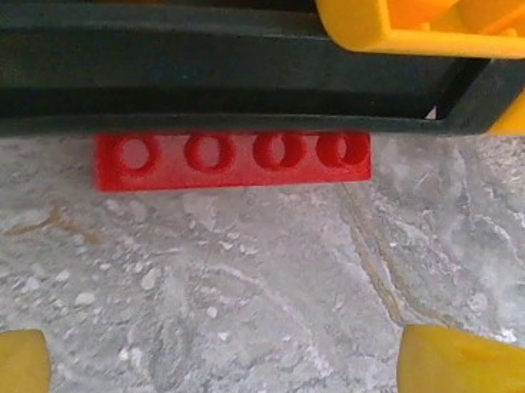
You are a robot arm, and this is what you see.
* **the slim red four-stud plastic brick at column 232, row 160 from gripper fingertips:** 43 mm.
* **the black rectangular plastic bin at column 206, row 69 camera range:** 101 mm.
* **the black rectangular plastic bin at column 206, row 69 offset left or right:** Left by 3 mm.
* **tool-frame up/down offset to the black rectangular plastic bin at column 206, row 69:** Up by 41 mm.
